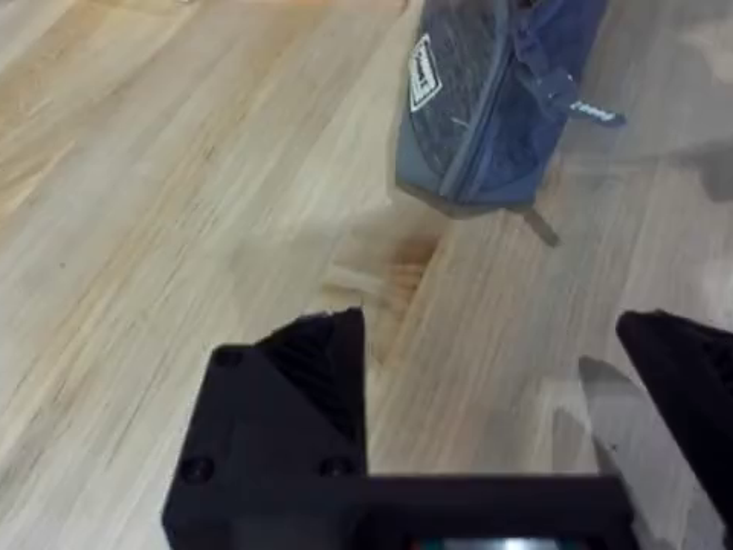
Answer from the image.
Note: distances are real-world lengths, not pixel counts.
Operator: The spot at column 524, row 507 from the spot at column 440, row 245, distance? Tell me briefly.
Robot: Roughly 196mm in a straight line.
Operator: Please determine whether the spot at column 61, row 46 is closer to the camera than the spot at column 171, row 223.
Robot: nope
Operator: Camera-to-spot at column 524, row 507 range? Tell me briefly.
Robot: The spot at column 524, row 507 sits about 98mm away.
